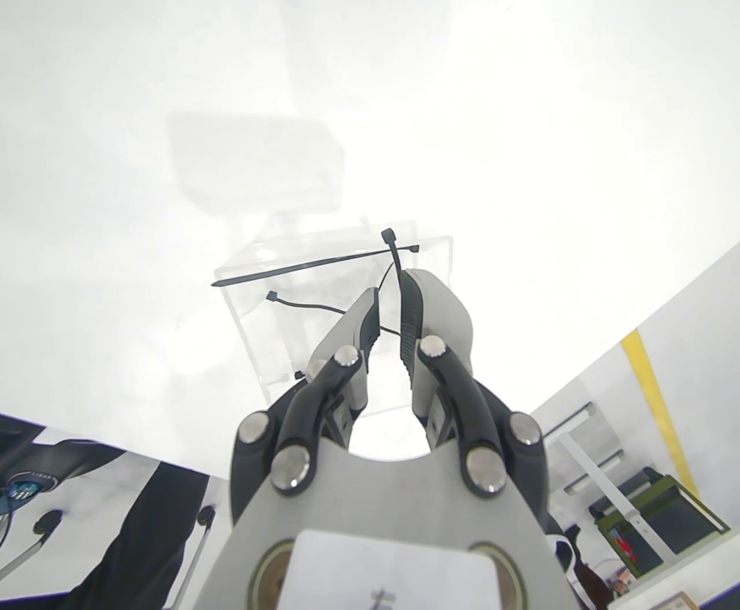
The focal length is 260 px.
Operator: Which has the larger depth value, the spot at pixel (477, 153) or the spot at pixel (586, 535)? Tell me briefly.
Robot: Looks like the spot at pixel (586, 535).
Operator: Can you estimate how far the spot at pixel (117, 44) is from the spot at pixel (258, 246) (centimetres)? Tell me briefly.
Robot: 8.5 cm
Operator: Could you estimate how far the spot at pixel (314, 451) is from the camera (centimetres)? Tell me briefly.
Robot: 6.1 cm from the camera.
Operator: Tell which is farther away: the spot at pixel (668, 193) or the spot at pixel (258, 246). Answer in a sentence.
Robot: My answer is the spot at pixel (668, 193).
